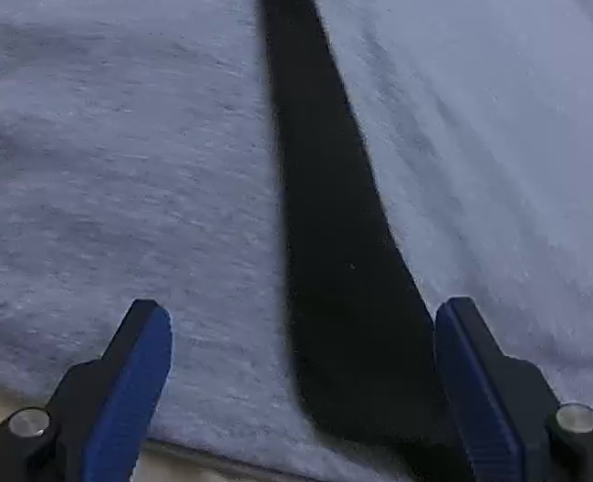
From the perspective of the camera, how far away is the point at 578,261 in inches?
10.28

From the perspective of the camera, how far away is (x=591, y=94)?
30.5 cm

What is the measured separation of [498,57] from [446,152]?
7.7 centimetres

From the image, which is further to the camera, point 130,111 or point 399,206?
point 399,206

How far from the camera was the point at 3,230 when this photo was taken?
137mm

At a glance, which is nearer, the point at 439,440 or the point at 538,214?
the point at 439,440

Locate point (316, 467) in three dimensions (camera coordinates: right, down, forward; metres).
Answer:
(0.006, 0.071, 0.167)

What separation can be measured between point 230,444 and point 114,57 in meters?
0.119

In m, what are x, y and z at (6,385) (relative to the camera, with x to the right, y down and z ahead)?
(-0.075, 0.040, 0.132)

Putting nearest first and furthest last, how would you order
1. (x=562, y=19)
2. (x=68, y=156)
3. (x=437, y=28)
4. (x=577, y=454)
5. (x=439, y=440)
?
(x=577, y=454) → (x=68, y=156) → (x=439, y=440) → (x=437, y=28) → (x=562, y=19)

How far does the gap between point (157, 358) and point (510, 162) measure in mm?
194

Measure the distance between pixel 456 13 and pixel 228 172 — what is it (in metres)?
0.155

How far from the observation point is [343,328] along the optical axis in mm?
181

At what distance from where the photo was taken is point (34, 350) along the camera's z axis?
135mm

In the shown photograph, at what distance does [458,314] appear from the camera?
11.0 centimetres

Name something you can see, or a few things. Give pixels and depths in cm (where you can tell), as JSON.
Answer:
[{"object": "black band", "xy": [327, 160]}, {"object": "grey garment", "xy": [45, 104], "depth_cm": 14.4}]

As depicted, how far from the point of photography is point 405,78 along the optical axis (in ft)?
0.730

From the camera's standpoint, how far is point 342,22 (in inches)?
8.25
